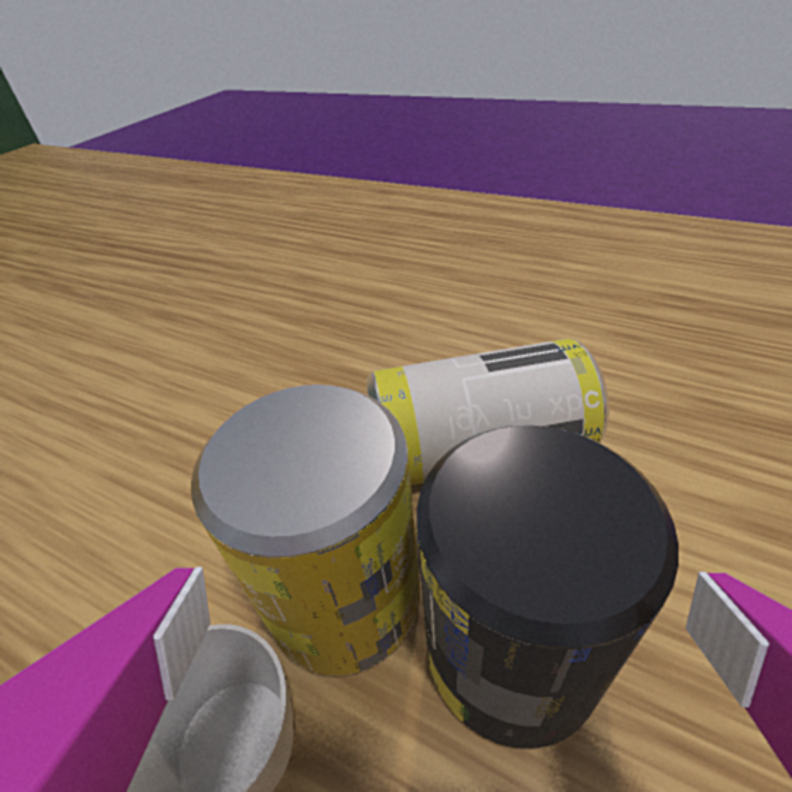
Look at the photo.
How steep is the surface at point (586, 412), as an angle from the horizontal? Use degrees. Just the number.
60

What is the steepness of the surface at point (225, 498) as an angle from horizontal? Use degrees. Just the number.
0

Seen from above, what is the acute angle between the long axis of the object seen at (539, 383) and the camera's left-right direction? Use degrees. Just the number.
9

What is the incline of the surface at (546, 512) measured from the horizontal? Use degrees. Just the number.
0

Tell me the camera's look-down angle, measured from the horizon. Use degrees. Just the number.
43

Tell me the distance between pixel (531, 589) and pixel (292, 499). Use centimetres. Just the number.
7

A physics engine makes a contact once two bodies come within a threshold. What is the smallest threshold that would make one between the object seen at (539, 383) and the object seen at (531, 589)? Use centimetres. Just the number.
4

